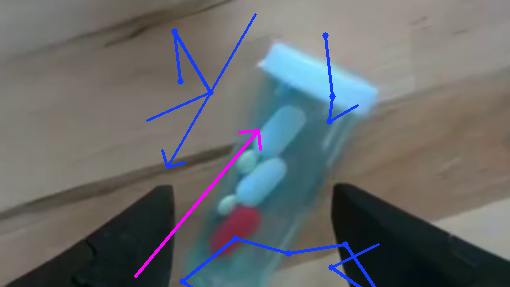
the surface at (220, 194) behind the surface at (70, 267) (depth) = 5.5 cm
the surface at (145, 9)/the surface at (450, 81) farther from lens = The surface at (450, 81)
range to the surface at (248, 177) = 11.5 cm
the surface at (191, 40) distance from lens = 10.3 cm
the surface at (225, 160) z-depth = 11.5 cm
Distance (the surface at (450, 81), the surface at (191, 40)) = 7.5 cm
